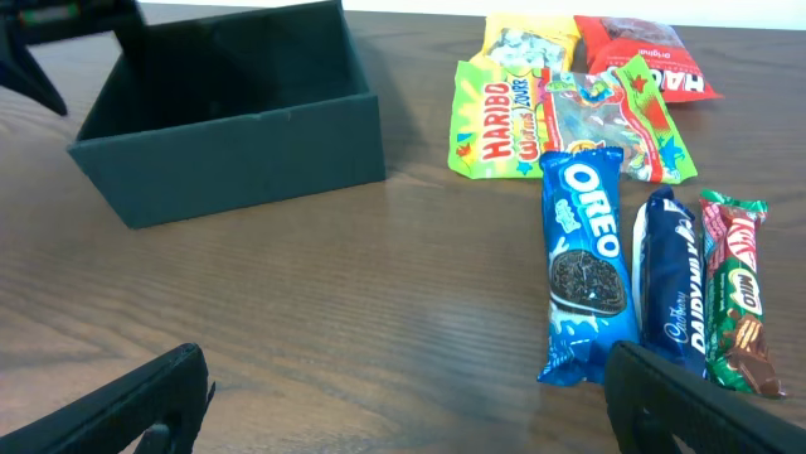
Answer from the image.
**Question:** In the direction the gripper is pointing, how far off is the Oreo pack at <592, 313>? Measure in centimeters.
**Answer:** 9.1 centimeters

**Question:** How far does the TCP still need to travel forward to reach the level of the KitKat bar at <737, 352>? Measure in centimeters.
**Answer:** 9.1 centimeters

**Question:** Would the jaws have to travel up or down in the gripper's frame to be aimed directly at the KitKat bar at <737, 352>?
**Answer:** Down

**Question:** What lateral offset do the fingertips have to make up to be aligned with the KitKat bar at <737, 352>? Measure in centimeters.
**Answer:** Right by 17.3 centimeters

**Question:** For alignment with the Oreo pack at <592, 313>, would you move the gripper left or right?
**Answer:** Right

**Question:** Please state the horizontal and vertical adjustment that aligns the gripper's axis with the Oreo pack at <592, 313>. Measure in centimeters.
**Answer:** Right by 9.4 centimeters / down by 5.0 centimeters

